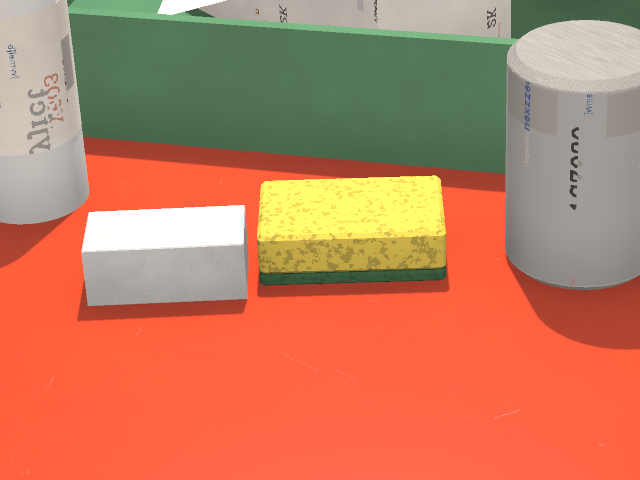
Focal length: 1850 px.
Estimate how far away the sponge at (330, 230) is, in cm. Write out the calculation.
Physical span ≈ 9.0 cm
Opposite edges: (257, 233), (444, 227)
Apparent span = √((444 − 257)² + (233 − 227)²) = 187 px
Distance from the camera = focal length × physical span / apparent span = 1850 × 9.0 / 187 = 89.0 cm
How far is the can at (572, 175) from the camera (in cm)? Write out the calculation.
Physical span ≈ 12.6 cm
Opposite edges: (572, 21), (572, 288)
Apparent span = 288 − 21 = 267 px
Distance from the camera = focal length × physical span / apparent span = 1850 × 12.6 / 267 = 87.3 cm
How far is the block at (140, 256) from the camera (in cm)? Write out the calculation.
Physical span ≈ 7.8 cm
Opposite edges: (82, 259), (247, 252)
Apparent span = √((247 − 82)² + (259 − 252)²) = 165 px
Distance from the camera = focal length × physical span / apparent span = 1850 × 7.8 / 165 = 87.5 cm
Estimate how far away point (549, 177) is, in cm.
85.0
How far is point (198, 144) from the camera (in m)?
1.022
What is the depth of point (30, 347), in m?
0.855
